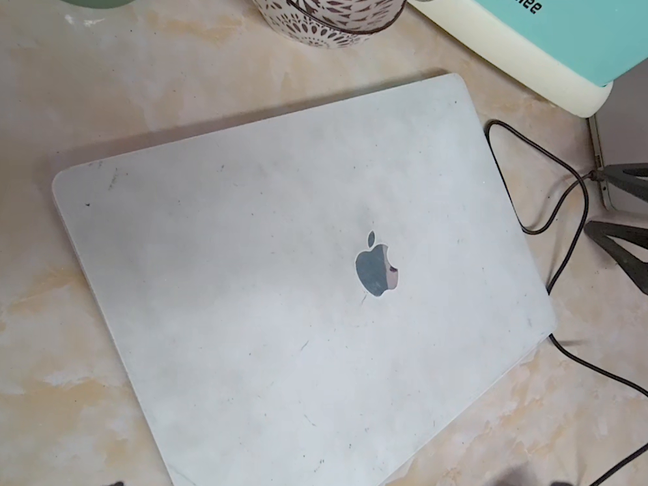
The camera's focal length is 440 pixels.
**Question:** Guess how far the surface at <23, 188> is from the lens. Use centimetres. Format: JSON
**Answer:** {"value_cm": 20.5}

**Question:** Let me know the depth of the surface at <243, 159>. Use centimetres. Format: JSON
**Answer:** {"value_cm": 25.0}

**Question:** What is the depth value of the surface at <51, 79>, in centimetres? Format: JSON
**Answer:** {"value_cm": 22.2}

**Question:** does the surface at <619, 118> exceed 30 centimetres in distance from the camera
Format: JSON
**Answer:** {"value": true}

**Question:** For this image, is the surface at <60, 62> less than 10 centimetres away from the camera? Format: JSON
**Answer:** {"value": false}

